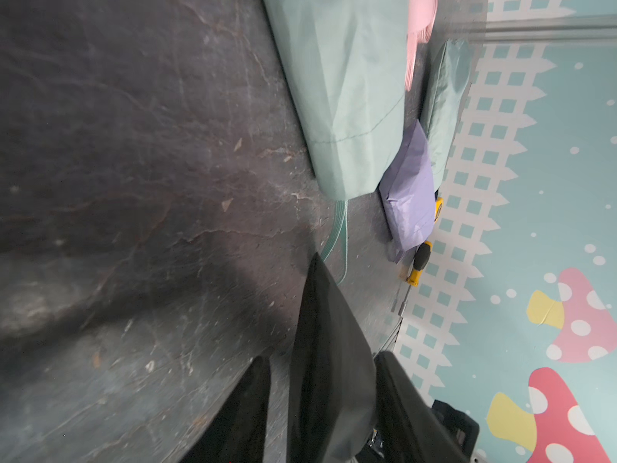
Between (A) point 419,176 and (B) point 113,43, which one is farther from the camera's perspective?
(A) point 419,176

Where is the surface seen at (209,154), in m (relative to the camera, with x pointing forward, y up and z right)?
(0.101, 0.028, -0.038)

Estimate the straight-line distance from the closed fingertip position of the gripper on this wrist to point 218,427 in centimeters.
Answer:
4.1

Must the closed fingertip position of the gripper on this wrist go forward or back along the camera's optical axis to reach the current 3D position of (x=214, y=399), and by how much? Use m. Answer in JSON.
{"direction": "forward", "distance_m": 0.051}

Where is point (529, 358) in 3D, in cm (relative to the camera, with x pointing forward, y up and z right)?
(58.7, -27.8, 51.9)

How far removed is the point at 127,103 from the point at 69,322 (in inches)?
2.46

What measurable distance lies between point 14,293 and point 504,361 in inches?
32.47

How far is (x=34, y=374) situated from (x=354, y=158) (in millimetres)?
136

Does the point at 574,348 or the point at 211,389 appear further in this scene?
the point at 574,348

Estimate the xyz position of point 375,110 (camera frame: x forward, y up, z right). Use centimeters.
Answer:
(11.8, 5.3, 3.2)

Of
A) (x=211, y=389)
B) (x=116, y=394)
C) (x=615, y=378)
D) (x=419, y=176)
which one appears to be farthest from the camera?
(x=615, y=378)

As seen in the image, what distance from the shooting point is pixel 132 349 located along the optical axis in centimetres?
10.0

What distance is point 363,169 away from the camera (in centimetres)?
13.7

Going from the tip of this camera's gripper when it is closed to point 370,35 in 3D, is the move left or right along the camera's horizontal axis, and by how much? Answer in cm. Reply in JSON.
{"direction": "right", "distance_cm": 1.9}

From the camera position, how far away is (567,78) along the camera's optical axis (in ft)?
1.778

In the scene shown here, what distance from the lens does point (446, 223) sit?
26.78 inches

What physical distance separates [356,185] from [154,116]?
0.319 ft

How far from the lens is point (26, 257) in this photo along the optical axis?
0.069 meters

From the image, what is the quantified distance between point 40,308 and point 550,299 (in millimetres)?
804

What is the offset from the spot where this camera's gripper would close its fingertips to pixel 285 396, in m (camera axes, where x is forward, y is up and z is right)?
(0.130, -0.083, -0.024)

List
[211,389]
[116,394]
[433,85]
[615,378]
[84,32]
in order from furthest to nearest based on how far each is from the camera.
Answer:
[615,378], [433,85], [211,389], [116,394], [84,32]

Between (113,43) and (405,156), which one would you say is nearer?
(113,43)

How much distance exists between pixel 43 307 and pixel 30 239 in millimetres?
19

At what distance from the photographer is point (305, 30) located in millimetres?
92

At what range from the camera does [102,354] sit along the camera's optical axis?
0.092 meters

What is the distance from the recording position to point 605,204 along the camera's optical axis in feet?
1.686

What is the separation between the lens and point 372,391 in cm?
10.2
